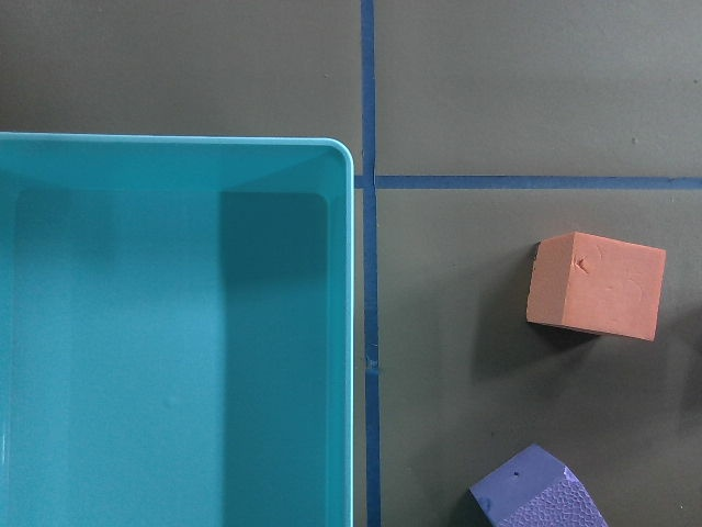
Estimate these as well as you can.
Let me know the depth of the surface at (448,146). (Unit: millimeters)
I'd say 389mm.

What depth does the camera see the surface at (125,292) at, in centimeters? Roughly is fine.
About 37cm from the camera.

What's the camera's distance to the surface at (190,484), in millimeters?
Estimated at 365mm.

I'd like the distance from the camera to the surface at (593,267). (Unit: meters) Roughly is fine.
Around 0.33m.

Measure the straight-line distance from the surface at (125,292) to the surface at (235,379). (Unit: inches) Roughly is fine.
roughly 4in

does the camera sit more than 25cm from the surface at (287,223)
yes

